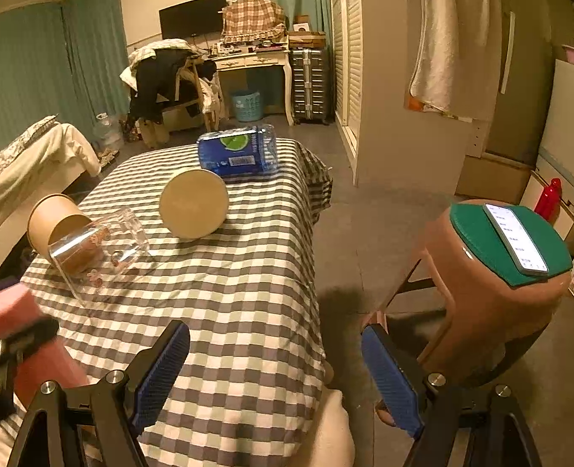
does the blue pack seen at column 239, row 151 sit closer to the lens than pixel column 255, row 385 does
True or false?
false
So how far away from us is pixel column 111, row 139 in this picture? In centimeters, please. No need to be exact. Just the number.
214
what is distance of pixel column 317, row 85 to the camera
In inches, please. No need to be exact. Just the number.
77
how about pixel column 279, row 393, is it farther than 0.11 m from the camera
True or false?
true
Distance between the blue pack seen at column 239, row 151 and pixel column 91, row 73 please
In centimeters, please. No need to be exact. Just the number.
367
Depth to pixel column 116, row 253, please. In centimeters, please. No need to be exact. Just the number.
20
